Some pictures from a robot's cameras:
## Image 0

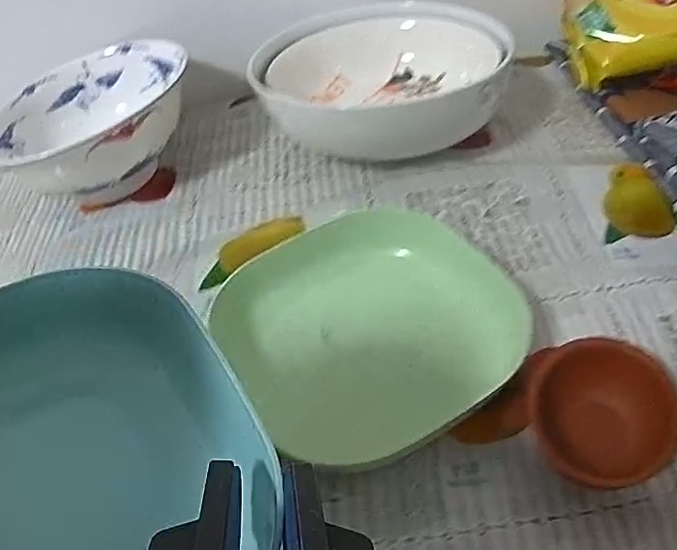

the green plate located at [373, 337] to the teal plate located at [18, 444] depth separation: 6.3 inches
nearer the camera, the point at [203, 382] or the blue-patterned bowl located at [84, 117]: the point at [203, 382]
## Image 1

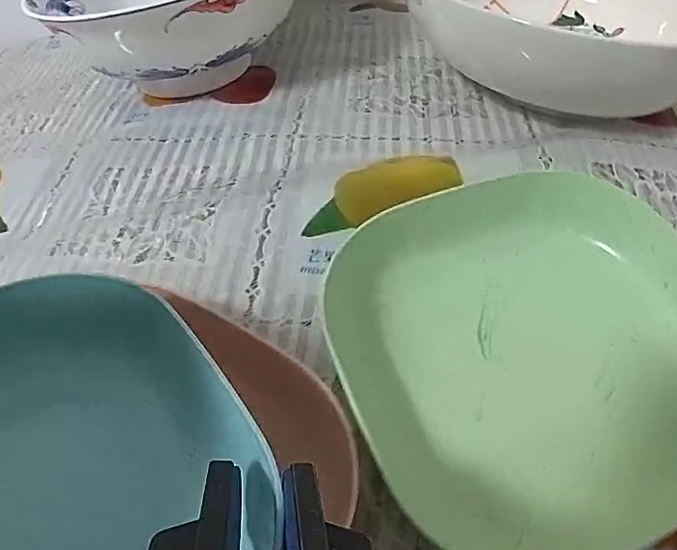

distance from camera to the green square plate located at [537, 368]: 8.1 inches
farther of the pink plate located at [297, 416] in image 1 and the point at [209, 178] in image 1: the point at [209, 178] in image 1
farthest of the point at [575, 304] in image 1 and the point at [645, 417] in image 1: the point at [575, 304] in image 1
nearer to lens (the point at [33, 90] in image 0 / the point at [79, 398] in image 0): the point at [79, 398] in image 0
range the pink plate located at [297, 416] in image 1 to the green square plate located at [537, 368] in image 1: 3.6 inches
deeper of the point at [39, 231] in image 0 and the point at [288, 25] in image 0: the point at [288, 25] in image 0
